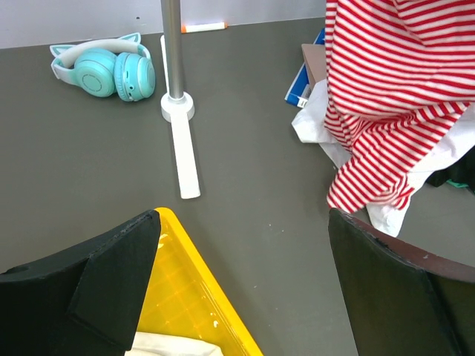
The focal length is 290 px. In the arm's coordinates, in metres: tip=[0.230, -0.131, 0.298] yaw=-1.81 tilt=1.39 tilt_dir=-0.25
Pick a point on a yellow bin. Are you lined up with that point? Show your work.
Yellow bin: pixel (187, 304)
Where the gripper would land if lowered straight down: (230, 295)
Offset right in the picture ~ -0.056 m
Offset up in the picture ~ -0.014 m
Picture right, in the arm's axes = (cos(yaw), sin(yaw)) = (cos(-1.81), sin(-1.81)) = (-0.237, -0.972)
Picture up, in the arm's axes = (-sin(yaw), cos(yaw)) = (0.972, -0.237)
Move = offset right * picture right + offset up * picture up = -0.056 * (-0.237, -0.972) + (-0.014) * (0.972, -0.237) = (0.000, 0.058) m
Goal = tip + move = (0.230, -0.131) + (0.000, 0.058) = (0.230, -0.073) m
Length of the move = sqrt(0.000**2 + 0.058**2) = 0.058 m
Lined up (within 0.02 m)? 0.058 >= 0.02, so no
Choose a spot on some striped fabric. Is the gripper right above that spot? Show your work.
Striped fabric: pixel (401, 55)
Where the gripper would land if lowered straight down: (230, 295)
Offset right in the picture ~ 0.171 m
Offset up in the picture ~ 0.209 m
Picture right, in the arm's axes = (cos(yaw), sin(yaw)) = (cos(-1.81), sin(-1.81)) = (-0.237, -0.972)
Picture up, in the arm's axes = (-sin(yaw), cos(yaw)) = (0.972, -0.237)
Move = offset right * picture right + offset up * picture up = 0.171 * (-0.237, -0.972) + 0.209 * (0.972, -0.237) = (0.163, -0.216) m
Goal = tip + move = (0.230, -0.131) + (0.163, -0.216) = (0.393, -0.347) m
Length of the move = sqrt(0.163**2 + (-0.216)**2) = 0.271 m
Lined up (within 0.02 m)? 0.271 >= 0.02, so no
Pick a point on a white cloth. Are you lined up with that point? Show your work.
White cloth: pixel (457, 142)
Where the gripper would land if lowered straight down: (230, 295)
Offset right in the picture ~ 0.340 m
Offset up in the picture ~ 0.211 m
Picture right, in the arm's axes = (cos(yaw), sin(yaw)) = (cos(-1.81), sin(-1.81)) = (-0.237, -0.972)
Picture up, in the arm's axes = (-sin(yaw), cos(yaw)) = (0.972, -0.237)
Move = offset right * picture right + offset up * picture up = 0.340 * (-0.237, -0.972) + 0.211 * (0.972, -0.237) = (0.125, -0.380) m
Goal = tip + move = (0.230, -0.131) + (0.125, -0.380) = (0.355, -0.511) m
Length of the move = sqrt(0.125**2 + (-0.380)**2) = 0.400 m
Lined up (within 0.02 m)? 0.400 >= 0.02, so no
